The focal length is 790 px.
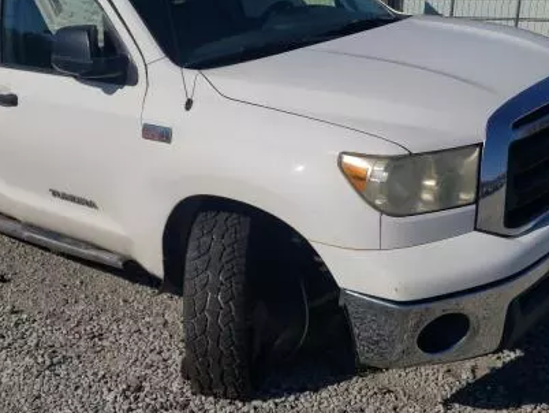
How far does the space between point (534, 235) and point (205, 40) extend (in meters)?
1.60

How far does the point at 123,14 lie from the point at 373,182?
147 centimetres

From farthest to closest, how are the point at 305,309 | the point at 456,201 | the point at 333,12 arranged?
the point at 333,12, the point at 305,309, the point at 456,201

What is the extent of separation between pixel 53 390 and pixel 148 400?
0.44m

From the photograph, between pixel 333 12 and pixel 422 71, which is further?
pixel 333 12

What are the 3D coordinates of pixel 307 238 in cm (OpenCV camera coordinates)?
(12, 11, 279)

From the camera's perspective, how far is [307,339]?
146 inches

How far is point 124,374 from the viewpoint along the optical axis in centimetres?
350

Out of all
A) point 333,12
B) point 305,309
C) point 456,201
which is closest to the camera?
point 456,201

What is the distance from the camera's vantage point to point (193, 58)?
10.9 feet

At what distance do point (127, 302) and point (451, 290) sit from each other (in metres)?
2.08

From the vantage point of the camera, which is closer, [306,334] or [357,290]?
[357,290]

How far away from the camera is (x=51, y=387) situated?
339 cm

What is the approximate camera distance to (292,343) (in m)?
3.28

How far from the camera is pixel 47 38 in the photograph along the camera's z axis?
12.5ft

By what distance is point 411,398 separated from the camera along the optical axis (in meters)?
3.30

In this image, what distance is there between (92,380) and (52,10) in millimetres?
1820

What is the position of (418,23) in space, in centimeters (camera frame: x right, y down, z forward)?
(72, -92, 400)

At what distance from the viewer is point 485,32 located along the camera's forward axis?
12.4ft

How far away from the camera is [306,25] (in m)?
3.79

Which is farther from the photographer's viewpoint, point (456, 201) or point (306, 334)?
point (306, 334)

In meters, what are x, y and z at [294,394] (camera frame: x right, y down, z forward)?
(0.08, 0.79, 3.33)

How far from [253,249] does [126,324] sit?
123cm
